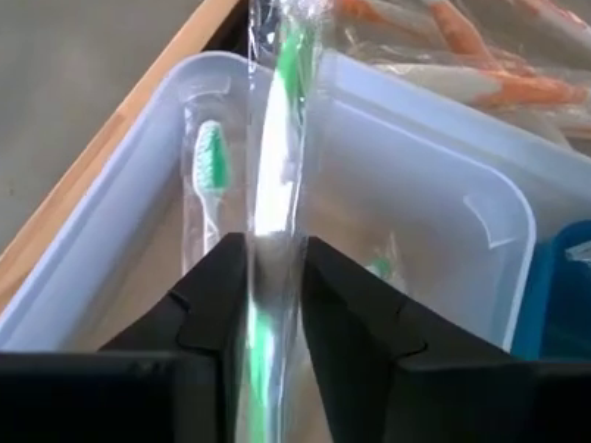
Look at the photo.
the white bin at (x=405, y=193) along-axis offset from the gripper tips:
6.8 centimeters
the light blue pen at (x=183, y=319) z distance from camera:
No light blue pen in this image
